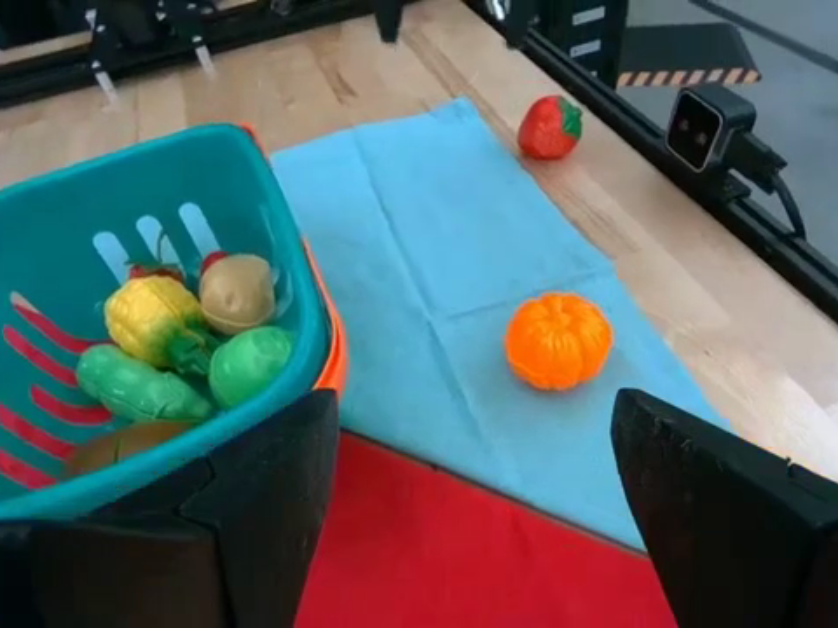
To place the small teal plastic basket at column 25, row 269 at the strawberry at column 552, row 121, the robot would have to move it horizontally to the right in the image.
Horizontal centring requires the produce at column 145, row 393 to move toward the right.
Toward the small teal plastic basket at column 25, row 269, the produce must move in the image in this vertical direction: up.
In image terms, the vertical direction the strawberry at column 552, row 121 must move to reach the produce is down.
